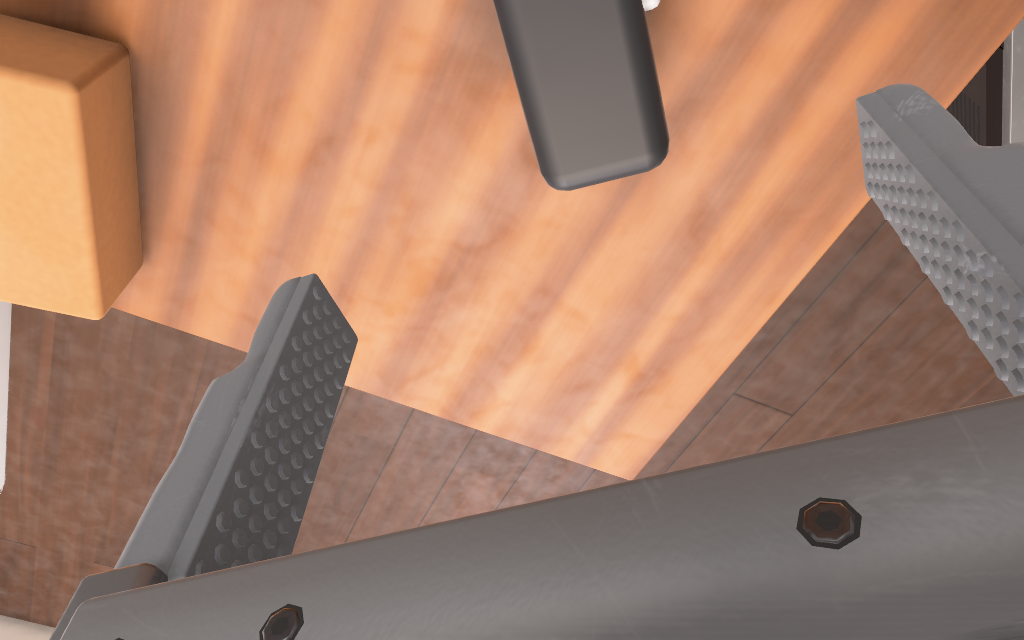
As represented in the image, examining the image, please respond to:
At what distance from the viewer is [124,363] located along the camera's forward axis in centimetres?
149.2

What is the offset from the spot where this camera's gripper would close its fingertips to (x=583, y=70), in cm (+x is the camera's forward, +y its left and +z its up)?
(15.8, -1.7, 8.6)

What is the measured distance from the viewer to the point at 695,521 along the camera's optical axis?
2.51 inches

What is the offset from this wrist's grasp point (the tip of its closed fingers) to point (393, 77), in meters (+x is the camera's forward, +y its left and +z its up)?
(0.233, 0.074, 0.107)

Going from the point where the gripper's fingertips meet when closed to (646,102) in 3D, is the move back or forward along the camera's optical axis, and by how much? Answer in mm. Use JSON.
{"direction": "forward", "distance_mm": 164}

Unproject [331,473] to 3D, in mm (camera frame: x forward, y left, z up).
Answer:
(1675, 404, -343)

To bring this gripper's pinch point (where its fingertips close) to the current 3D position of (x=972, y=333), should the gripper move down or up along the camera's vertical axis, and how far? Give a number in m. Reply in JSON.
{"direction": "down", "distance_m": 0.020}

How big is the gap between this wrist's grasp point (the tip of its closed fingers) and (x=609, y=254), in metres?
0.30

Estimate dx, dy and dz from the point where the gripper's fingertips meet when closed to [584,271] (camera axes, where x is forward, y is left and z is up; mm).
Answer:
(302, -31, 12)

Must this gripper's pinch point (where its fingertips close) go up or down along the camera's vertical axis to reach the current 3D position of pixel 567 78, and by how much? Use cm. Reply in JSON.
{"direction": "up", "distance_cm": 8.3}

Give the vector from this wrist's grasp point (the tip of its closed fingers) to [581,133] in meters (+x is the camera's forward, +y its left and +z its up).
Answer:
(0.171, -0.017, 0.063)

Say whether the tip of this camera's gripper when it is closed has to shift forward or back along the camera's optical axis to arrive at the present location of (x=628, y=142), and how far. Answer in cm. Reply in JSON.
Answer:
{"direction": "forward", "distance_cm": 17.2}

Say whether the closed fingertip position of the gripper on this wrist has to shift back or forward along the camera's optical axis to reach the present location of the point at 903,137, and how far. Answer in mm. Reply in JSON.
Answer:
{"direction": "back", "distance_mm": 35}

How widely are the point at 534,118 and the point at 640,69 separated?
0.05 metres

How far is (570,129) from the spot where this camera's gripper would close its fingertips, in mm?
183

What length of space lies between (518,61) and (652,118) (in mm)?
62

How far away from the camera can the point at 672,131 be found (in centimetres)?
39.8

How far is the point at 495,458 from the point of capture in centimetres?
162.6

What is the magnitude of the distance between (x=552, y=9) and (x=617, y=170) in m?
0.07

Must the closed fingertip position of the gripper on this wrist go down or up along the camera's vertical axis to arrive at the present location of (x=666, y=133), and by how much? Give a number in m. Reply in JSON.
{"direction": "up", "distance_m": 0.064}
